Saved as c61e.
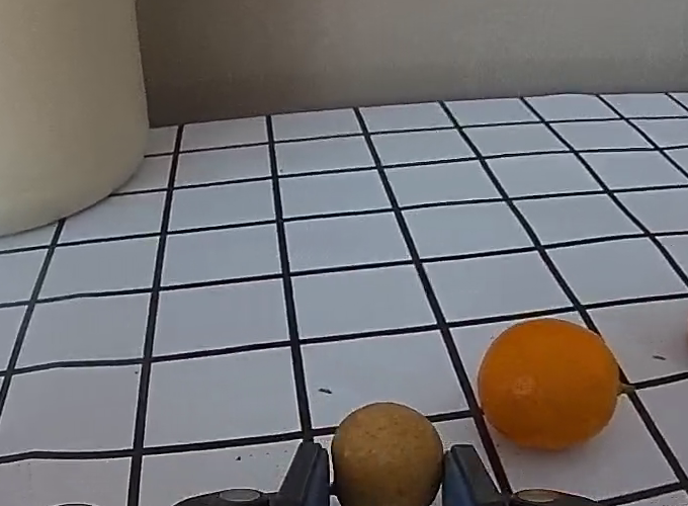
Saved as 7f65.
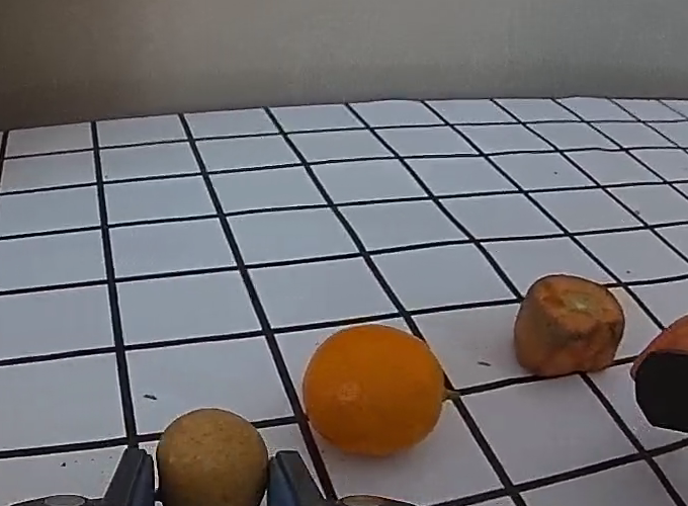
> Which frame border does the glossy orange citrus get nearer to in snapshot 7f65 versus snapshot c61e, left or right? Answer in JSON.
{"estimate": "left"}
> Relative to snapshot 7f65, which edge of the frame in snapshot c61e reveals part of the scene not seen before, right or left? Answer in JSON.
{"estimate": "left"}
